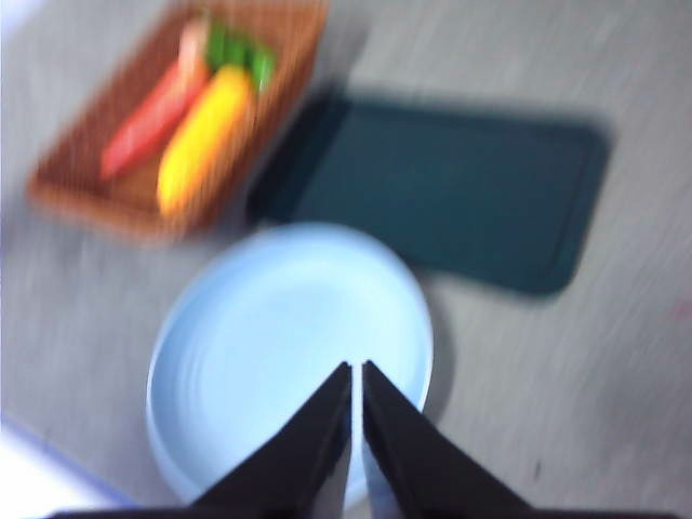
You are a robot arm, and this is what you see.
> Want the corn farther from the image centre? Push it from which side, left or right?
right
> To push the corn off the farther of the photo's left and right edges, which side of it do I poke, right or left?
left
